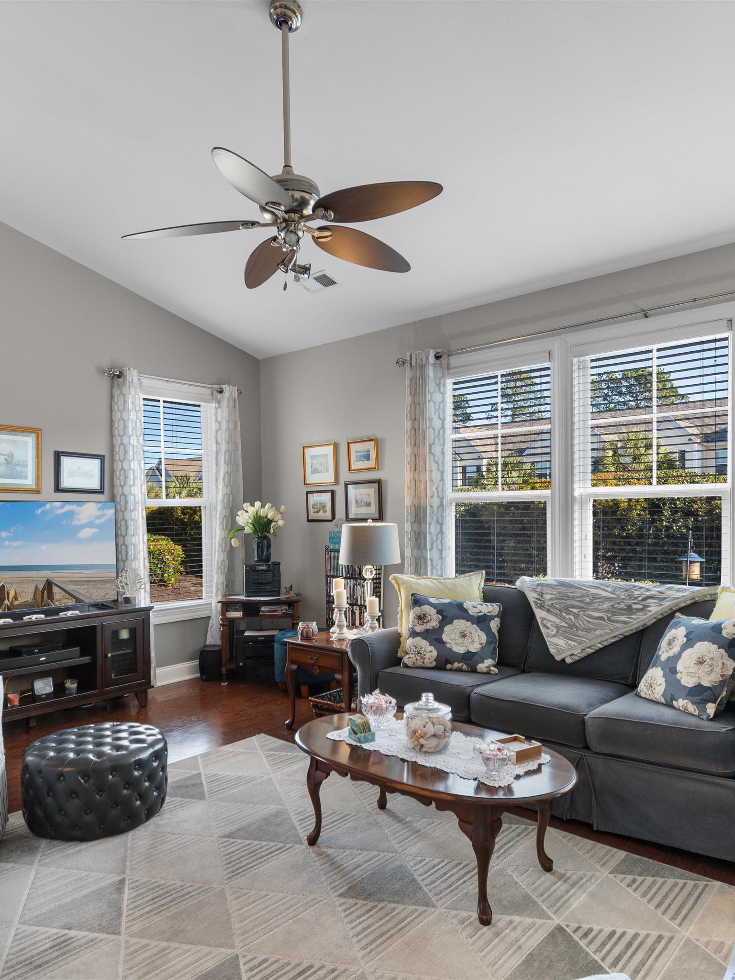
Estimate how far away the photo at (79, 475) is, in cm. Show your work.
Opposite edges: (54, 472), (105, 472)
True size ≈ 36.2 cm
Size in the image = 105 - 54 = 51 px
Focal length ≈ 610 px
Distance = focal length × true size / size in the image = 610 × 36.2 / 51 = 433.0 cm
